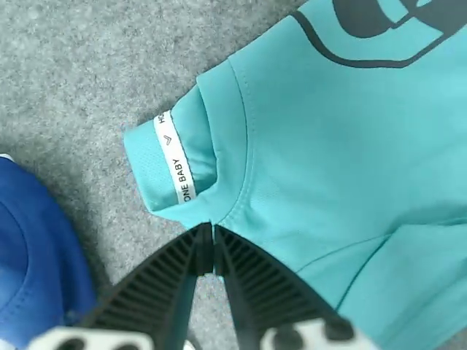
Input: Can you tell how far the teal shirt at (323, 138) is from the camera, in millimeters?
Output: roughly 187 mm
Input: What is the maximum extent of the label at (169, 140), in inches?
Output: roughly 1.9 in
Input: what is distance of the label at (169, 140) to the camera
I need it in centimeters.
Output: roughly 17.5 cm
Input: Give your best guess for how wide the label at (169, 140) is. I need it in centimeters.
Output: roughly 1.1 cm
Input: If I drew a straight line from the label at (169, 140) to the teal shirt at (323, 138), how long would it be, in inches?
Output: roughly 3.4 in
